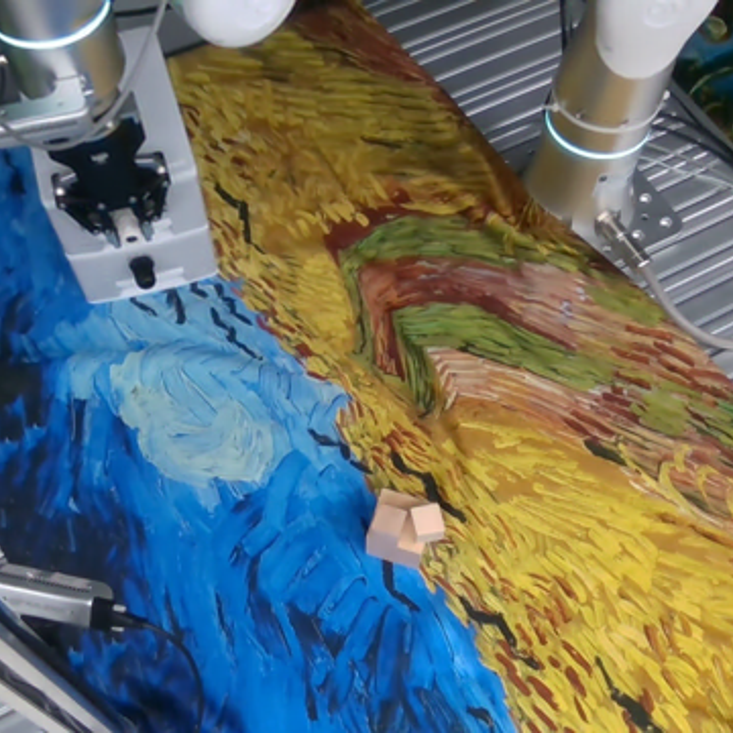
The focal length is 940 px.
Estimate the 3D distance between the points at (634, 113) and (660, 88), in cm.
3.6
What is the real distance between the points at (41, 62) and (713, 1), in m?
0.628
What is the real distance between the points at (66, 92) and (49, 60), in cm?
3.6
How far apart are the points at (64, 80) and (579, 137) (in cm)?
58.2
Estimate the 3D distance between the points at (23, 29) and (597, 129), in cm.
62.3
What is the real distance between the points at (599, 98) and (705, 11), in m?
0.141
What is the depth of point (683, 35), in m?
0.943
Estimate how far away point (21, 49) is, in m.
0.766
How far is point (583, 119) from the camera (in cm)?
105.5
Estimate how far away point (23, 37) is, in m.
0.739
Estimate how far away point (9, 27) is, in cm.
73.4
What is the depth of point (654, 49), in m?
0.953
